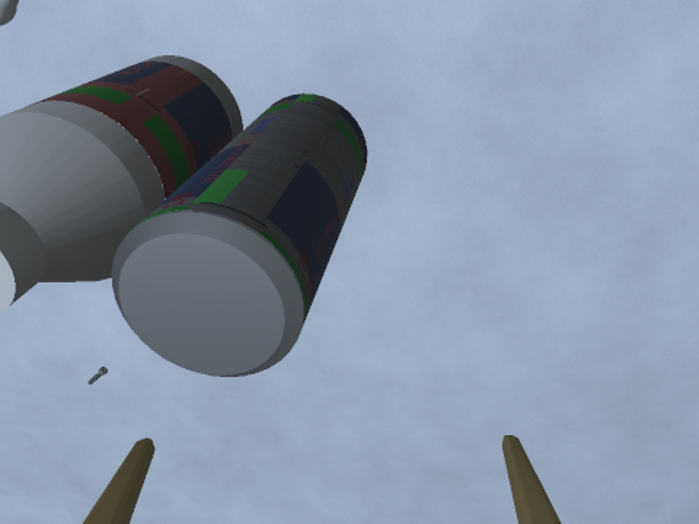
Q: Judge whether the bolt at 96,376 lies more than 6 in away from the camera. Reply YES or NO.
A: YES
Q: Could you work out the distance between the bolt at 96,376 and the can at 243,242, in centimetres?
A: 26.2 cm
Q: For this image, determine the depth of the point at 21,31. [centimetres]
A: 26.6 cm
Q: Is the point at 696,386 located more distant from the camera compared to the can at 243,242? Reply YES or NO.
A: YES
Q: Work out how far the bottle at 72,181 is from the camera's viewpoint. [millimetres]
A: 171 mm
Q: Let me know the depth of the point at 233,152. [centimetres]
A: 18.7 cm
